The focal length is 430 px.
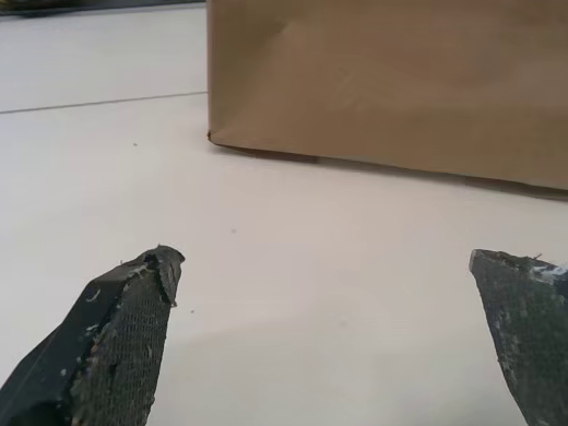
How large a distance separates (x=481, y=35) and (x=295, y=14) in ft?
0.26

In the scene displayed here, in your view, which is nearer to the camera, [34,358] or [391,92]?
[34,358]

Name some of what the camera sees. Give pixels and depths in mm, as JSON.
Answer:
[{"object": "bag", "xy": [423, 73], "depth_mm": 196}]

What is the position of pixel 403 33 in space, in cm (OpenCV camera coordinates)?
(5.2, -7.9, 18.9)

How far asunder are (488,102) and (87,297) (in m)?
0.19

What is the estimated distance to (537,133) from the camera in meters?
0.20

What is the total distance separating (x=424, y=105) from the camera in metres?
0.20

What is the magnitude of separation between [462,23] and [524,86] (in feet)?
0.13

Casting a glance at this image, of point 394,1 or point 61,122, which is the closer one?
point 394,1

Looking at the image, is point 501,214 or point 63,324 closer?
point 63,324

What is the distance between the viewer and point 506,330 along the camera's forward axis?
0.09 m

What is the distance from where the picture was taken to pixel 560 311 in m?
0.07

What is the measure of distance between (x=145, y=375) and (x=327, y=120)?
0.537 feet

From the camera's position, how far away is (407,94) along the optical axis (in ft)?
0.66

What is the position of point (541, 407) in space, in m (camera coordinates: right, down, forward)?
(0.046, 0.035, 0.074)

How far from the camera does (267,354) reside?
0.478ft

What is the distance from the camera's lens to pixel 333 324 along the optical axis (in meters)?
0.16

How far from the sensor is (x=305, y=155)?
246 millimetres
